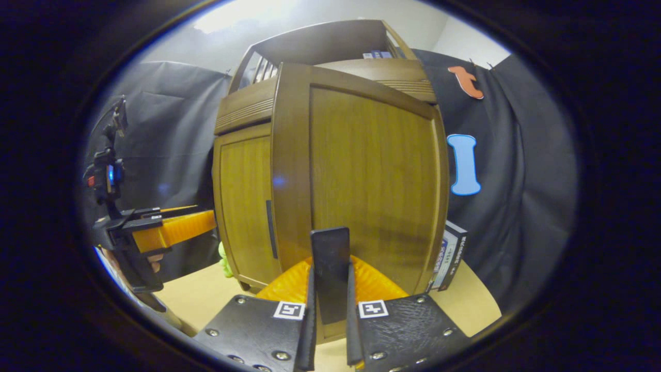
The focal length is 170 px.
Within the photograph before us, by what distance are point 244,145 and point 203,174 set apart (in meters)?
0.439

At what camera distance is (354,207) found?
6.63 inches

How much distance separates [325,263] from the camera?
0.386ft

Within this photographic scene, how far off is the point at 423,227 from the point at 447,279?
1.390 feet

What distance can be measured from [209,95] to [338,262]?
1.003 m

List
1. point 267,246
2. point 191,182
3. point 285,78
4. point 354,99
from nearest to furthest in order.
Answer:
point 285,78 → point 354,99 → point 267,246 → point 191,182

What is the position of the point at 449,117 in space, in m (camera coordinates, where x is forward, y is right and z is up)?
(0.547, 0.543, 0.382)

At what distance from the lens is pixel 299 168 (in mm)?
148

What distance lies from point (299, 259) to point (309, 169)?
0.333 feet

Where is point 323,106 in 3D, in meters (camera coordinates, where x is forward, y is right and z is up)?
(0.149, -0.008, 0.097)

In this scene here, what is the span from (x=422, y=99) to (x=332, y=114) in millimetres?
206

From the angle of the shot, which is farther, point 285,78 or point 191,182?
point 191,182

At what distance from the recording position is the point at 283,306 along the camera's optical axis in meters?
0.062

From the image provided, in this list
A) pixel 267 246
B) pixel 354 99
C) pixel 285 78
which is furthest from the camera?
pixel 267 246

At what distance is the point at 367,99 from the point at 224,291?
0.768m

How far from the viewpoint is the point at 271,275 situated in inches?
14.13

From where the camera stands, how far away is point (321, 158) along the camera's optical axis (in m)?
0.154

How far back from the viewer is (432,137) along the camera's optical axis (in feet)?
0.730

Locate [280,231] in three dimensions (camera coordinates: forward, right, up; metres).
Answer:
(0.145, -0.048, -0.044)

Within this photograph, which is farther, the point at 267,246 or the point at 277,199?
the point at 267,246

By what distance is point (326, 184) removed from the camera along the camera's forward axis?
0.157 meters

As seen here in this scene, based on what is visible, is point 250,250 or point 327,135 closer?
point 327,135

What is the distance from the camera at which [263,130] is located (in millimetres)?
323
